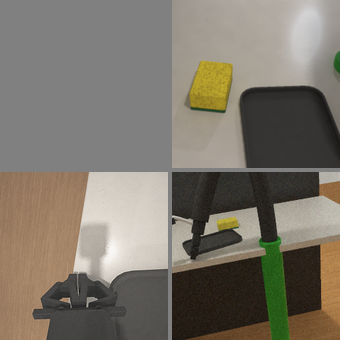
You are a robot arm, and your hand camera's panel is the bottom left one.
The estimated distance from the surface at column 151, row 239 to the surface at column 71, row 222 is 3.4 ft.
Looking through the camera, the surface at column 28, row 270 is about 4.0 ft away.
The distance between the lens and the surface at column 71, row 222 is 3.6 ft.
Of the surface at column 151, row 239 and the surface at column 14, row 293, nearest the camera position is the surface at column 151, row 239.
